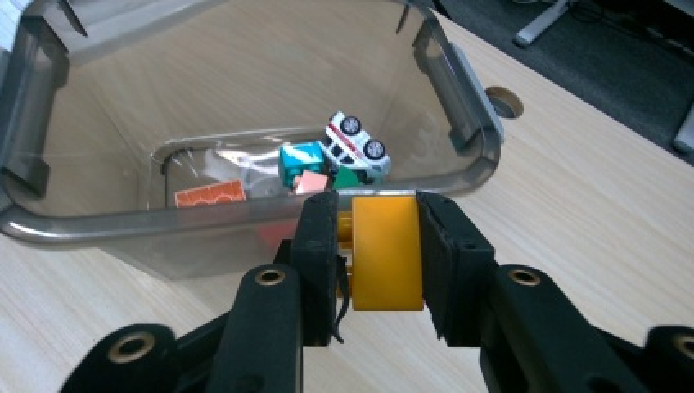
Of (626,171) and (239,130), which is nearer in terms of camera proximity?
(239,130)

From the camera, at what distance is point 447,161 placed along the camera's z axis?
23.0cm

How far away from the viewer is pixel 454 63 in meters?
0.226

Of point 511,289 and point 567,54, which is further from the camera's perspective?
point 567,54

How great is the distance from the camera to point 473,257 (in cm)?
7.2

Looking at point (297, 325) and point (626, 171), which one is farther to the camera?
point (626, 171)

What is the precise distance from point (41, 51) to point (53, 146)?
52 mm

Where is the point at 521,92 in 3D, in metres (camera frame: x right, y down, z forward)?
(0.207, -0.123, 0.418)

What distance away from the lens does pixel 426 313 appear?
0.272 metres

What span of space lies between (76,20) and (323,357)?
0.258 m

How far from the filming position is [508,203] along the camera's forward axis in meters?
0.336

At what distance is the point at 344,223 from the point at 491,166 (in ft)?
0.379

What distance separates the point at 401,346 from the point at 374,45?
0.743 ft

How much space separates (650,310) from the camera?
305 mm

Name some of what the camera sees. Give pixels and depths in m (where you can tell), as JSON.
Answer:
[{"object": "clear grey plastic bin", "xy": [246, 215]}, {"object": "yellow plastic block", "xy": [385, 249], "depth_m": 0.094}]

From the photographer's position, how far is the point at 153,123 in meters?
0.292

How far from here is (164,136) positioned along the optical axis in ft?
1.008

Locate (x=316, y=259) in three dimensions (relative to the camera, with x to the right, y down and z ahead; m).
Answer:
(-0.006, 0.013, 0.074)
